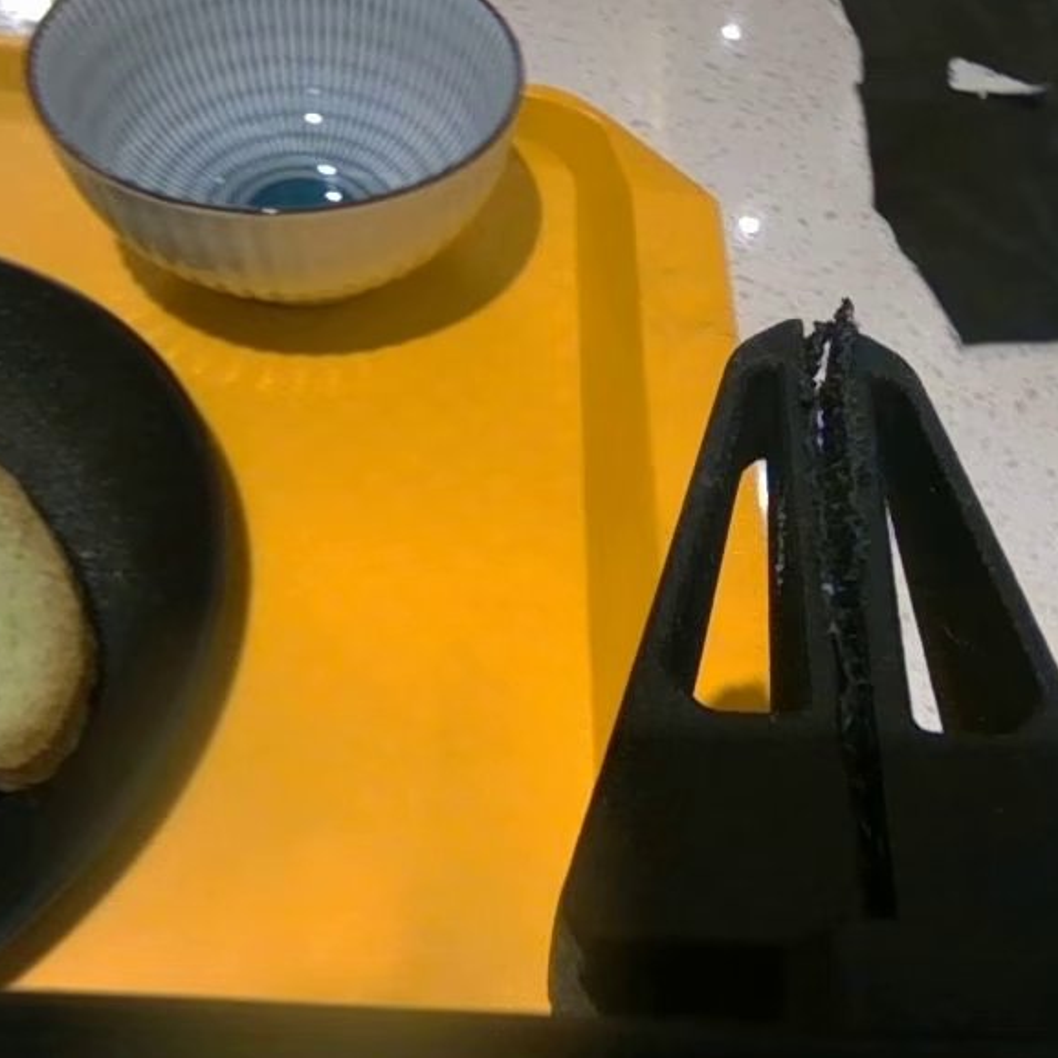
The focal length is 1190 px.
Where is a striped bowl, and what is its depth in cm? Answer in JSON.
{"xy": [275, 70], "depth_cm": 32.7}
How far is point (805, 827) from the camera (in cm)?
7.4
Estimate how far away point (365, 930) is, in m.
0.227
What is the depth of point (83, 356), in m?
0.274
